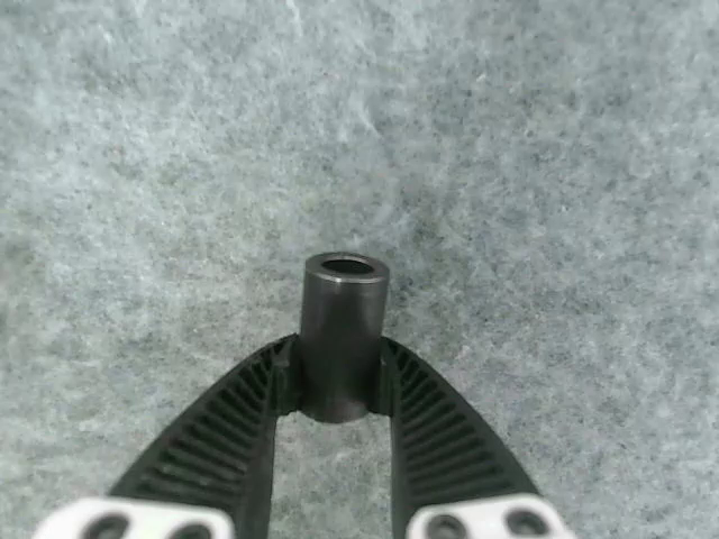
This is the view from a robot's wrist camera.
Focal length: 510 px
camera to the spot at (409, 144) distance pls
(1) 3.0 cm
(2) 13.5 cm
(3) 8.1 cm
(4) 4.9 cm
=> 2
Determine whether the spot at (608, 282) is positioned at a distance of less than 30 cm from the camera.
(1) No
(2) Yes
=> 2
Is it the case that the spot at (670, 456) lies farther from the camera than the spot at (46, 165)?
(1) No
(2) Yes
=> 2
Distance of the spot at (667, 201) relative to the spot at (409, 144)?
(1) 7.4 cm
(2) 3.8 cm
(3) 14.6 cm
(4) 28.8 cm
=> 1
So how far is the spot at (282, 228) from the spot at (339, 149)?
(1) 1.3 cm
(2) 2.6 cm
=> 2
